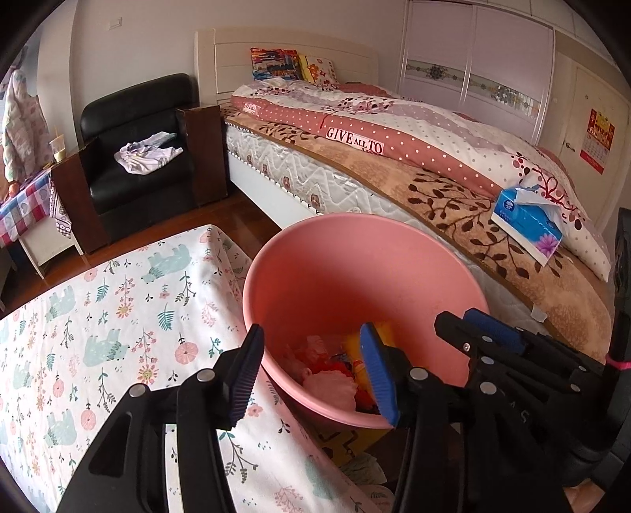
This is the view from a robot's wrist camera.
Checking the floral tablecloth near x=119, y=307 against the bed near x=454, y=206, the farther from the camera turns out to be the bed.
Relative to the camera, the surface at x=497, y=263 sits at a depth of 31.3 centimeters.
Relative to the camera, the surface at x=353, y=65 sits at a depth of 165.1 centimeters.
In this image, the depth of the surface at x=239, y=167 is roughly 106.7 centimeters.
